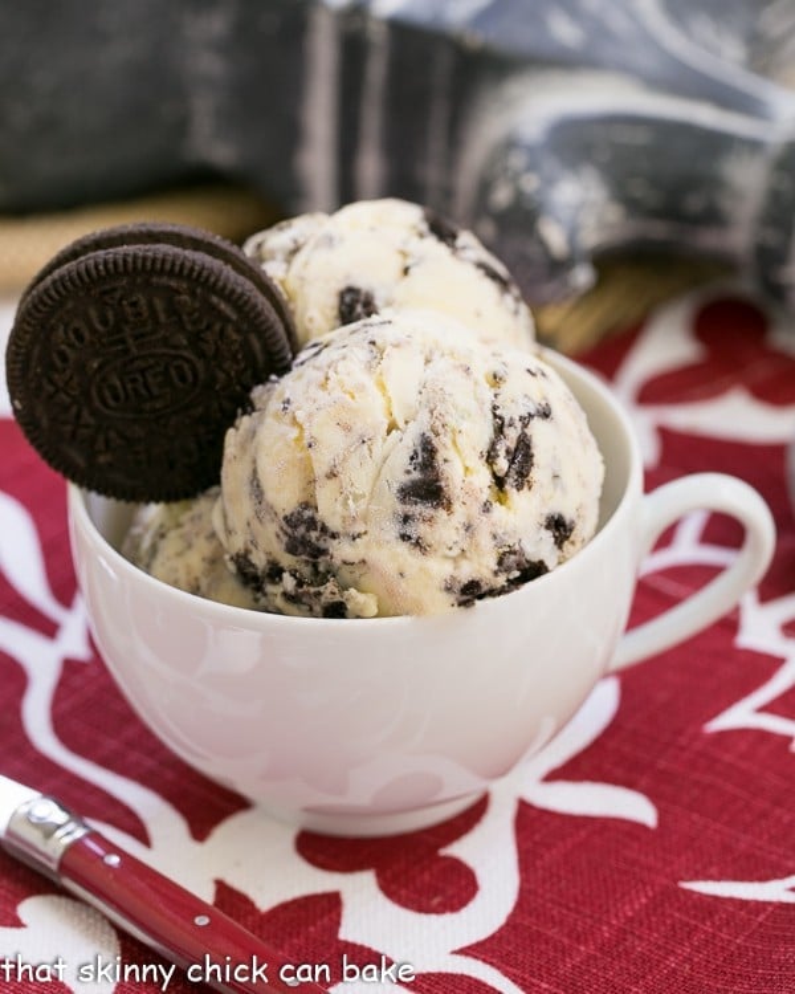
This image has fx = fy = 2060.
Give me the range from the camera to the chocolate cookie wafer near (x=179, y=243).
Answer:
329 mm.
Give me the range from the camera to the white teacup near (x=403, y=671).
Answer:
306 mm.
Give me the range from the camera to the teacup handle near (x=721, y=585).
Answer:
351 mm.
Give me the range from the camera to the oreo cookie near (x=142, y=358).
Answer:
324 mm.
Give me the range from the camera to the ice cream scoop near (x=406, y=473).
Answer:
306 mm.
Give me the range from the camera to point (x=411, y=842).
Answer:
340 mm.
